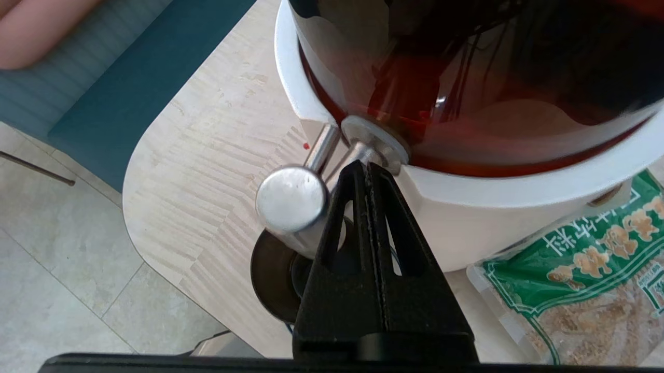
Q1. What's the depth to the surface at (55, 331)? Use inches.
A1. 45.6 in from the camera.

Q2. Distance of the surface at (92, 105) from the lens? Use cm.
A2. It's about 90.1 cm away.

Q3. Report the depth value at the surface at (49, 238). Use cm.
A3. The surface at (49, 238) sits about 129.2 cm away.

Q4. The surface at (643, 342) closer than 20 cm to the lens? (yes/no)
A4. no

